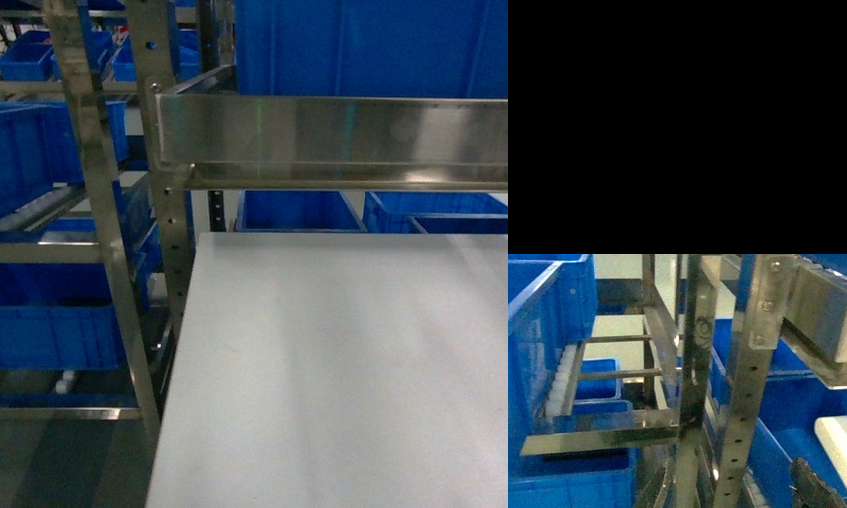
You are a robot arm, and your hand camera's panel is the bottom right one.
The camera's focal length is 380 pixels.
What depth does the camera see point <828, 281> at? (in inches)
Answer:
16.3 inches
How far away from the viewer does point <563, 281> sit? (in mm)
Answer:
784 millimeters
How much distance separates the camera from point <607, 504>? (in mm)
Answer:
819 millimeters
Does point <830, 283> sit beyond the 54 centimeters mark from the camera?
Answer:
nope
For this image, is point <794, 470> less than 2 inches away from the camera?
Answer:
nope
